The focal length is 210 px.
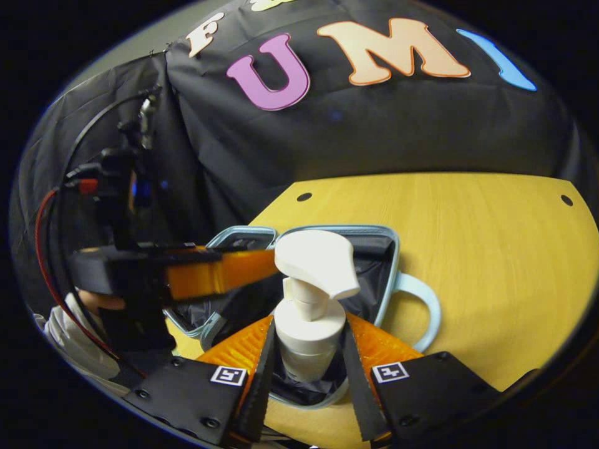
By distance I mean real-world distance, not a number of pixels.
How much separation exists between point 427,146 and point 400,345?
0.601m

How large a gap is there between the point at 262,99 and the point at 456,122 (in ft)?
2.042

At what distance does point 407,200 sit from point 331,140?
1.062 feet

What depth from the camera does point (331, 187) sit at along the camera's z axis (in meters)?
0.648

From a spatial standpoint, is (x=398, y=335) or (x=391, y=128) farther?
(x=391, y=128)

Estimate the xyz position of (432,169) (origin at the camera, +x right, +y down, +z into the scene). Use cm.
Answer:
(41.1, -20.0, 50.5)

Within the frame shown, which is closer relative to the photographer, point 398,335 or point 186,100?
point 398,335

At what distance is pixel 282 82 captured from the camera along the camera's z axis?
49.0 centimetres

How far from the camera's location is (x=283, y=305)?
119 mm

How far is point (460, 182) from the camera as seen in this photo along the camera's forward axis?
42.3cm

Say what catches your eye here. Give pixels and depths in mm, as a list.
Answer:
- white pump bottle [311,324]: 104 mm

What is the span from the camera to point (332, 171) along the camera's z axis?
680mm

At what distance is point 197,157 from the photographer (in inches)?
33.71

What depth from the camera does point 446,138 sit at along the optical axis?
407mm

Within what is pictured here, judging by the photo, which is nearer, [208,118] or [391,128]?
[391,128]

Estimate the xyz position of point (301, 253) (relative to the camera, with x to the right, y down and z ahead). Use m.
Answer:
(0.001, 0.015, 0.089)

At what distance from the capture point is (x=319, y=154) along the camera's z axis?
2.131 ft

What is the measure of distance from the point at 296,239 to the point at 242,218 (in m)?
1.043
